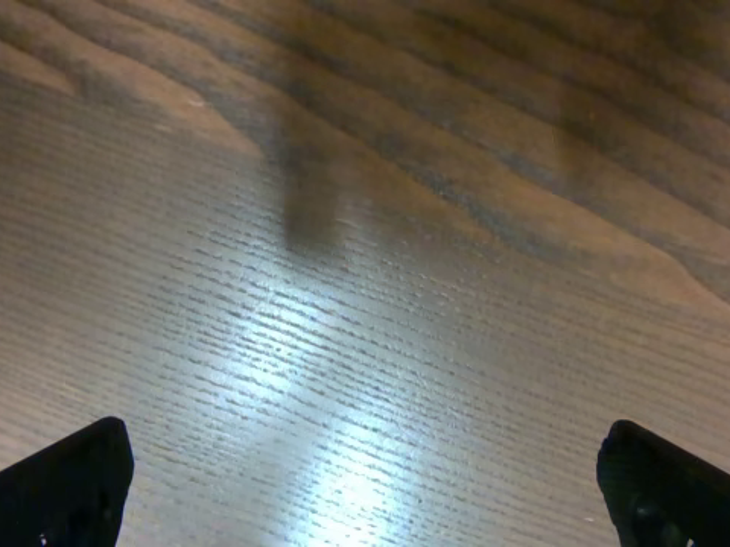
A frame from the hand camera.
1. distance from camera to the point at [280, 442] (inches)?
Estimated at 6.9 in.
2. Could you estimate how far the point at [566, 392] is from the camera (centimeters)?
Around 16.5 cm.
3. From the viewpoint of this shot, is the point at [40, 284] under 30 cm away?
Yes
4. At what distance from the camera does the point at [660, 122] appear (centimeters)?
14.1 cm or so.
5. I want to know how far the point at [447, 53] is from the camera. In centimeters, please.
Somewhere near 13.9 cm.
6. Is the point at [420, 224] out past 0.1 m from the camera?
Yes
